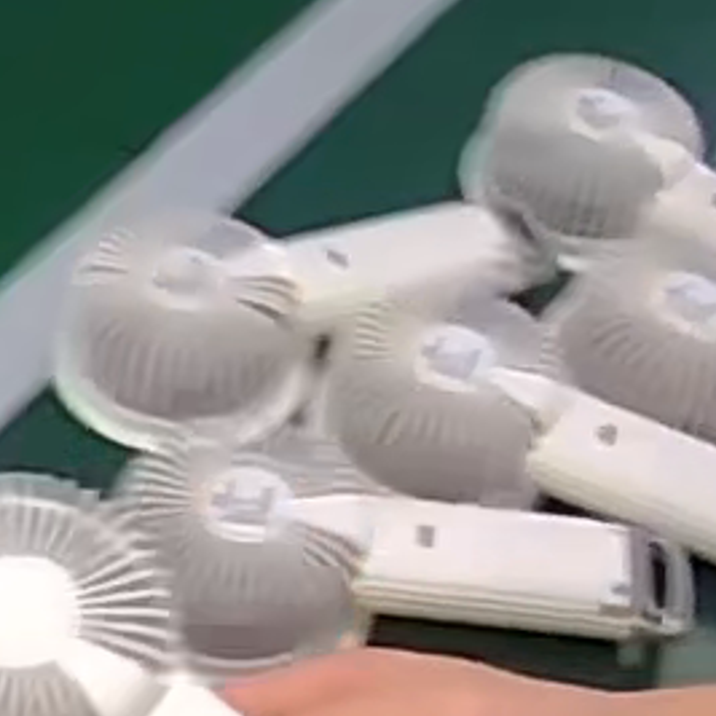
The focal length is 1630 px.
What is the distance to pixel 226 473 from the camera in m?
0.51

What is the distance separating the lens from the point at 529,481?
0.54 meters

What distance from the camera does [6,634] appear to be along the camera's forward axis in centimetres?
38.6

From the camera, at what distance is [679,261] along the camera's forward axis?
58.8 centimetres

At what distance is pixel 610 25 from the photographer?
103.1 centimetres

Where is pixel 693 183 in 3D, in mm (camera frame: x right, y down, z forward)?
(128, -66, 632)

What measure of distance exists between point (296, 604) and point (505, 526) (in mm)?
72

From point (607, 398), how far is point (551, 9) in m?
0.49

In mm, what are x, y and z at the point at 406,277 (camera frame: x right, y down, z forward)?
(17, -28, 588)

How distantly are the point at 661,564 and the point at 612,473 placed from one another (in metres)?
0.03

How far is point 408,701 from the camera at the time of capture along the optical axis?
0.40 meters

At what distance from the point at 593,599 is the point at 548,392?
0.254 ft

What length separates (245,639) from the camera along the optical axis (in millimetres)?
492

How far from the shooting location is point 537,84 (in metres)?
0.64

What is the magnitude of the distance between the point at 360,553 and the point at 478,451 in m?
0.06

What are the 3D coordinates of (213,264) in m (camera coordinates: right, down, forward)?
(-0.050, -0.032, 0.565)

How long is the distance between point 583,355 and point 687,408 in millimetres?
39

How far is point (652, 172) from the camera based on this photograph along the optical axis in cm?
62.9
